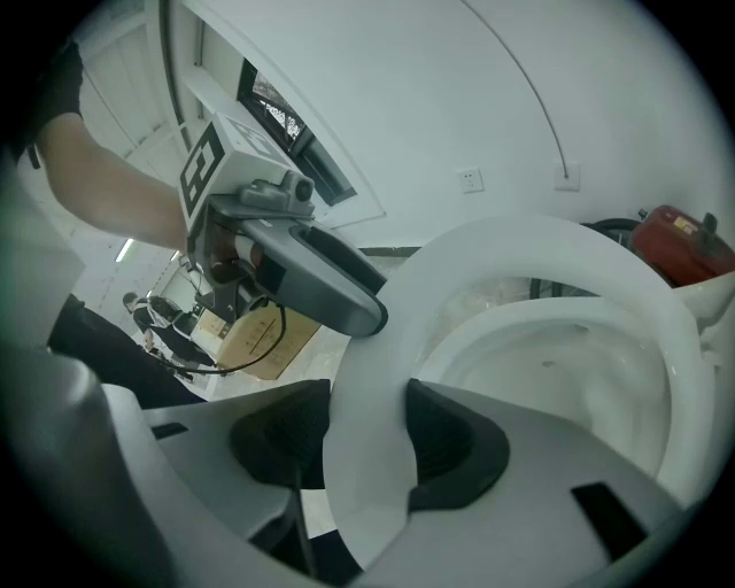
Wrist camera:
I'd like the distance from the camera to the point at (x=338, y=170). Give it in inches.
Around 50.8 in.

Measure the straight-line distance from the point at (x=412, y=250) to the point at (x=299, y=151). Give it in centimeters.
Around 129.3 cm.

